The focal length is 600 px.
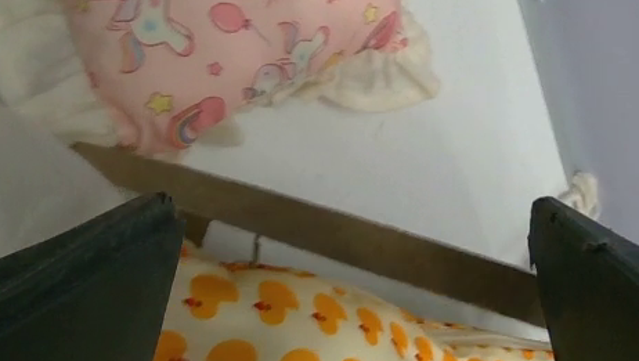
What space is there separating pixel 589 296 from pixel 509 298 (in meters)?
0.034

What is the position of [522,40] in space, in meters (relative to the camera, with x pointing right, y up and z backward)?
(0.180, 0.124, -0.510)

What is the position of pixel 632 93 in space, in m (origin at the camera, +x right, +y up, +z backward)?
(0.285, 0.078, -0.515)

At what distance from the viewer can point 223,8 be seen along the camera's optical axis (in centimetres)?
28.2

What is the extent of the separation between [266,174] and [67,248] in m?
0.263

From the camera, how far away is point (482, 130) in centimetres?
48.9

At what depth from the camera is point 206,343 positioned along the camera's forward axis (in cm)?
19.8

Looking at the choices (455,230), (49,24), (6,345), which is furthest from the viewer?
(455,230)

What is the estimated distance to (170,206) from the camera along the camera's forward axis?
147 mm

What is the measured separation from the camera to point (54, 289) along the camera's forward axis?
9.7 cm

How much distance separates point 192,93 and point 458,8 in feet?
0.860

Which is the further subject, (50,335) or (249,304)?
(249,304)

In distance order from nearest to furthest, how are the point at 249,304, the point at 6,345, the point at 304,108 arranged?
the point at 6,345, the point at 249,304, the point at 304,108

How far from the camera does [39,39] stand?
9.71 inches

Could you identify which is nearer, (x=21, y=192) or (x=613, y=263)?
(x=613, y=263)

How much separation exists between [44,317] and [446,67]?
1.316 feet

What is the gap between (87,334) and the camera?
0.352 ft

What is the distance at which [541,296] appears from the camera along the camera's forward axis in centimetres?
13.5

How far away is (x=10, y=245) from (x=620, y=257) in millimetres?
254

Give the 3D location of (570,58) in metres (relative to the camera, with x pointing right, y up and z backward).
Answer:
(0.239, 0.115, -0.543)

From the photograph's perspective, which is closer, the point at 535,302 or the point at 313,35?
the point at 535,302

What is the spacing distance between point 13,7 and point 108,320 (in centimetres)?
17.9

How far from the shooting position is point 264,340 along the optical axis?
0.207 meters
